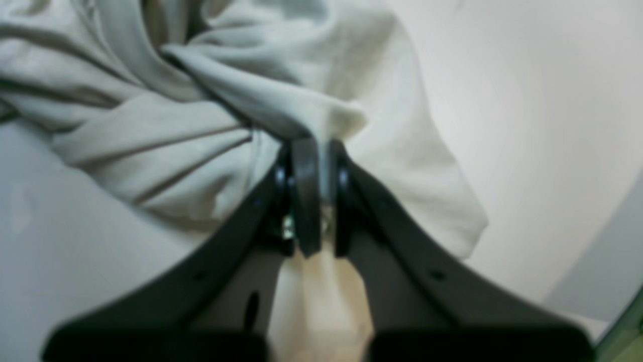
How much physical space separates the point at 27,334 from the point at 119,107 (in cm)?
15.9

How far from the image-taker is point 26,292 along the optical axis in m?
0.160

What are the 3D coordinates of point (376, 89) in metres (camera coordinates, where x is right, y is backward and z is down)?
(0.027, -0.135, -0.045)

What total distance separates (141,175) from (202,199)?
29mm

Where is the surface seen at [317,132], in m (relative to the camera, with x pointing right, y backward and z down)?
(-0.002, -0.117, -0.020)

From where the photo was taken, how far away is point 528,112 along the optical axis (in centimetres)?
19.7

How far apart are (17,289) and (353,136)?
0.214m

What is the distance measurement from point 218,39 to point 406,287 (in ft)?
0.405

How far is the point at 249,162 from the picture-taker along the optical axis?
5.21 inches

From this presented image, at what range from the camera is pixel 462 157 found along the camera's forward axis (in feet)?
0.634

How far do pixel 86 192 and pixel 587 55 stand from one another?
0.345 metres

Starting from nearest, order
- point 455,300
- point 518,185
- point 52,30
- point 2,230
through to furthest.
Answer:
point 455,300 < point 52,30 < point 2,230 < point 518,185

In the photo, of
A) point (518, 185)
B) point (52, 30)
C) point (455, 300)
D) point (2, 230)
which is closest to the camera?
point (455, 300)

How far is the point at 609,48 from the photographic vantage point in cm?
20.0

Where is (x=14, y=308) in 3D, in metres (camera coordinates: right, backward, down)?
(-0.184, -0.160, 0.076)

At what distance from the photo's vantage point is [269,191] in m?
0.091

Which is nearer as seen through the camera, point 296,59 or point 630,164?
point 296,59

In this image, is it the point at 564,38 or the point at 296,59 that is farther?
the point at 564,38

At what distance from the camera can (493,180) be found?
0.201 m

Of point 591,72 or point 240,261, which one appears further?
point 591,72

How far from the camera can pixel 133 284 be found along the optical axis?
0.170m

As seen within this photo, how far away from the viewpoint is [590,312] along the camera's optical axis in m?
0.241

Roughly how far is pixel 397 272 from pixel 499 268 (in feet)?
0.653
